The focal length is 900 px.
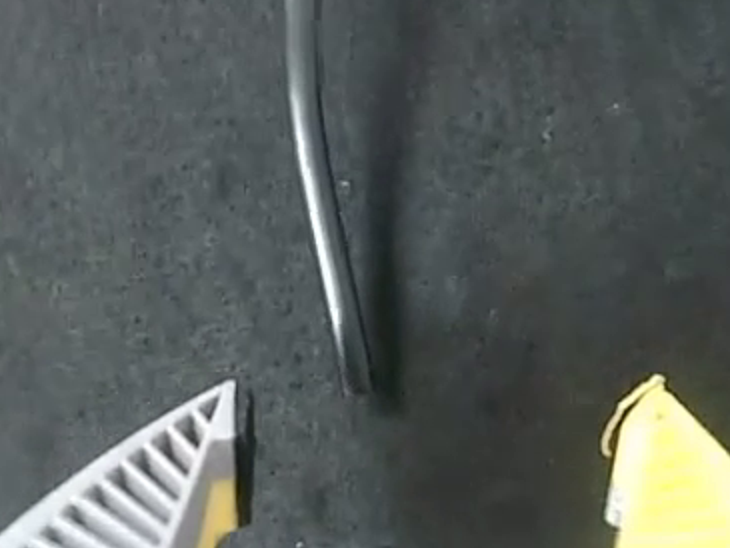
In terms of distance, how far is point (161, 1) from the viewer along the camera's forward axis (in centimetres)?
17.2

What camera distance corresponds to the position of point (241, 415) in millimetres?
123

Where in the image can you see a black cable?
(317, 159)

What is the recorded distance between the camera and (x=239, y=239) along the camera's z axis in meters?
0.161

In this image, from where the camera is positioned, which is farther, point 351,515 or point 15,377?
point 15,377

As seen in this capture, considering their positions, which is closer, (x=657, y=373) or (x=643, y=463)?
(x=643, y=463)

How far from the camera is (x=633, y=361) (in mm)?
141

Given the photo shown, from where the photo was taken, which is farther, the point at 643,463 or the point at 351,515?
the point at 351,515

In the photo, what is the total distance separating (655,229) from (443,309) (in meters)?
0.035

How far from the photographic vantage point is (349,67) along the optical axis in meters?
0.161

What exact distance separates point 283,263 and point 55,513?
2.75 inches

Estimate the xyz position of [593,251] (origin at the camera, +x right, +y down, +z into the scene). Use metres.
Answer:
(0.036, -0.004, 0.145)

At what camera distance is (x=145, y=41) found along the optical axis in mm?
172

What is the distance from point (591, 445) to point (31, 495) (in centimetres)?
10.0

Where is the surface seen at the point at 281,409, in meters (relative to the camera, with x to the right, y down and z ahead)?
(-0.014, 0.023, 0.154)

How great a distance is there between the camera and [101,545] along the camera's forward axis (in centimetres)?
9.4

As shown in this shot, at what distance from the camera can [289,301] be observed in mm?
157

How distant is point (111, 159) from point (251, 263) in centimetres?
3.6
